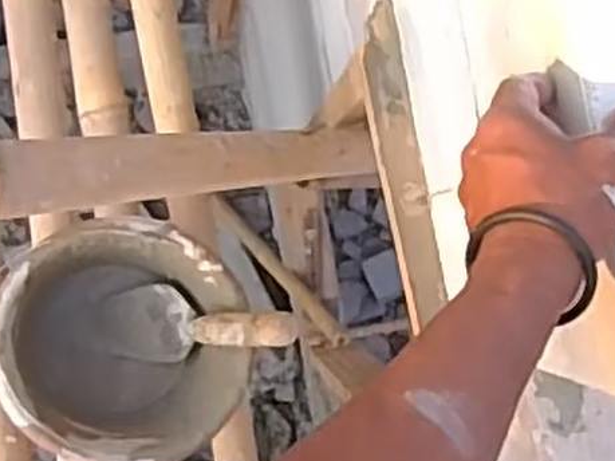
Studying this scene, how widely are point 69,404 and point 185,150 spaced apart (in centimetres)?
46.4

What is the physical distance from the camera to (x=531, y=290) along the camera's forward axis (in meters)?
0.403

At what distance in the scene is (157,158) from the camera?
0.814m

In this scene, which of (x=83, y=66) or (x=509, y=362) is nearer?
(x=509, y=362)

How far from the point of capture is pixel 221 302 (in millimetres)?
1081

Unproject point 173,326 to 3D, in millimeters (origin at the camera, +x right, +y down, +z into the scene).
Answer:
(-153, 110, 1134)

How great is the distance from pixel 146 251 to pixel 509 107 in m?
0.667

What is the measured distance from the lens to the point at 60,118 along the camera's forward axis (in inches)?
49.14

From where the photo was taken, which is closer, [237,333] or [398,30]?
[398,30]

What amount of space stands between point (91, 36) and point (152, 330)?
1.223 ft

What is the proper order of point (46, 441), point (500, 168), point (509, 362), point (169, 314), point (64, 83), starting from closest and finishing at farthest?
point (509, 362) → point (500, 168) → point (46, 441) → point (169, 314) → point (64, 83)

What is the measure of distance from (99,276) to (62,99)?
24.6cm

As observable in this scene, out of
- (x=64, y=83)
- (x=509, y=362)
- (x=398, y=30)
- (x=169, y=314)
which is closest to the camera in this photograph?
(x=509, y=362)

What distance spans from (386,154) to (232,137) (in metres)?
0.150

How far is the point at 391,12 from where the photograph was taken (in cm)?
90.4

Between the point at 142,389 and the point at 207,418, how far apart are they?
0.183 m

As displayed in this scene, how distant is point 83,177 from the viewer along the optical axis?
73.6 centimetres

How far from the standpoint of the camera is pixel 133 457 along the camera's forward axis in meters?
1.019

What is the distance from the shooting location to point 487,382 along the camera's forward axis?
37.8 cm

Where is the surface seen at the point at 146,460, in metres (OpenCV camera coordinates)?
(-0.166, 0.237, 1.024)

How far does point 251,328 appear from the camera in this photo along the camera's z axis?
1.021 metres

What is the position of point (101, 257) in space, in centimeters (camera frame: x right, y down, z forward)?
(-21.9, 2.9, 105.6)

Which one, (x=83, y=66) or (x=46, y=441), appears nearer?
(x=46, y=441)
